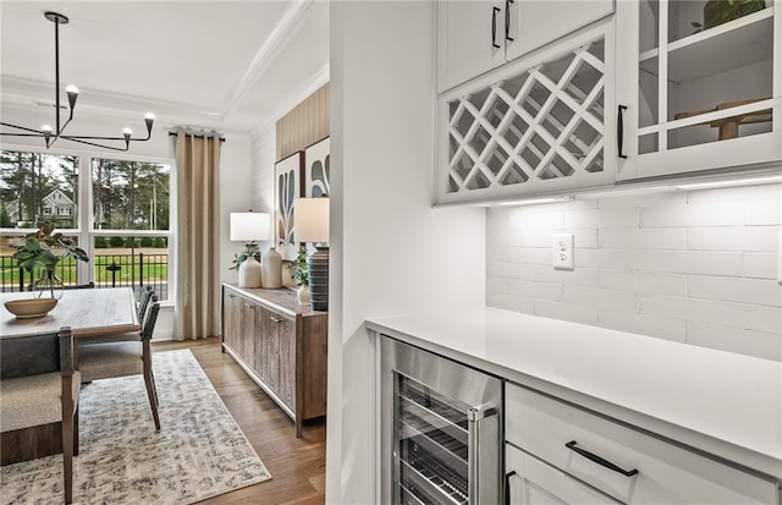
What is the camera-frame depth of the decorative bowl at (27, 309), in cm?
256.2
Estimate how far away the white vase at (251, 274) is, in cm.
423.8
